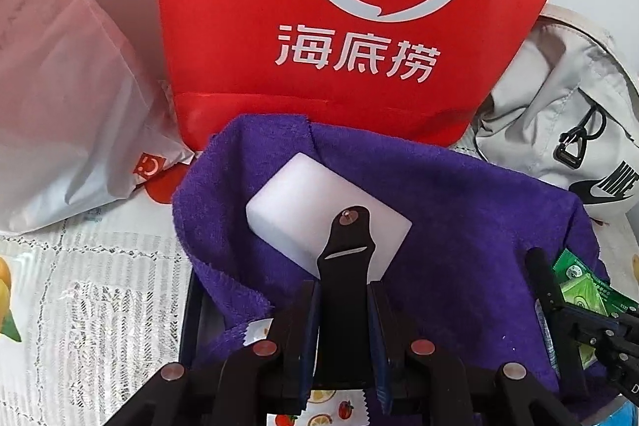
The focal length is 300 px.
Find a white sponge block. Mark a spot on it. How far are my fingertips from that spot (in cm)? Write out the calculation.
Where the fingertips would meet: at (340, 291), depth: about 13.1 cm
White sponge block: at (292, 212), depth: about 15.5 cm
Forward = object depth - fingertip depth = 15.5 - 13.1 = 2.4 cm
Right of the fingertips: about -2.5 cm
Down from the fingertips: about -3.5 cm
Total distance = sqrt(forward^2 + right^2 + down^2) = sqrt(2.4^2 + (-2.5)^2 + (-3.5)^2) = 4.9 cm
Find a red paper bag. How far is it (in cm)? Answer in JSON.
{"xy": [377, 3], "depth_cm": 12.8}
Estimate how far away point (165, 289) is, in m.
0.150
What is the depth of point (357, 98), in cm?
18.6
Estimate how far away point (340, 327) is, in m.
0.111
